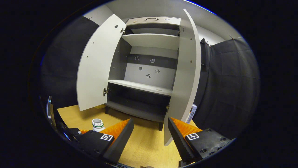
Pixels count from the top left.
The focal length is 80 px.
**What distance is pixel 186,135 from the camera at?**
around 0.063m

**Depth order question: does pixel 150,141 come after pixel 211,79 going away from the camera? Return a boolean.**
false

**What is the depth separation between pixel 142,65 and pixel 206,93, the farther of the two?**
around 0.153m

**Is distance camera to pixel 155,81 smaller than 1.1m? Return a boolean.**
true

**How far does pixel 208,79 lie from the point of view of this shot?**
around 0.851m

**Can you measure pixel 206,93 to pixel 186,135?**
around 1.122m

